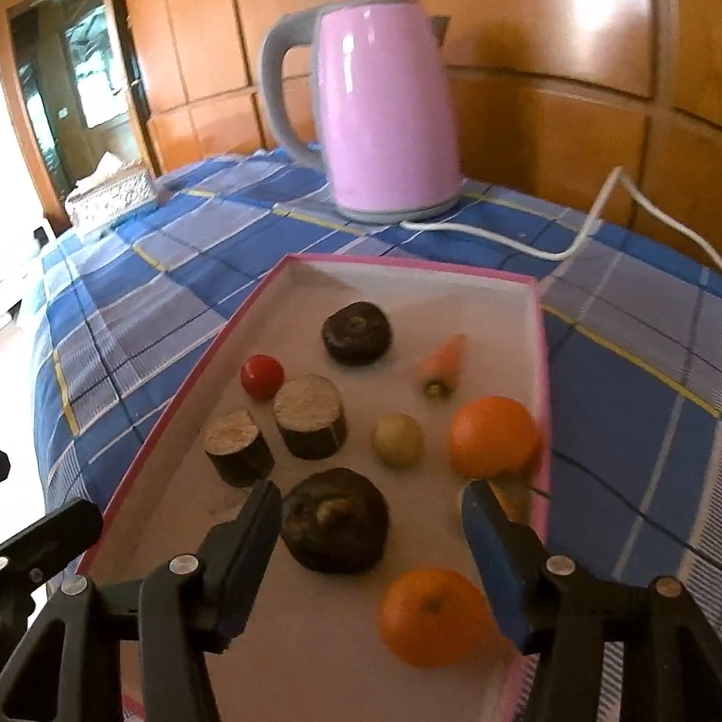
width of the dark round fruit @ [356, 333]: 0.040 m.
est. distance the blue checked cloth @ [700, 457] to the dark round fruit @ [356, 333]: 0.227 m.
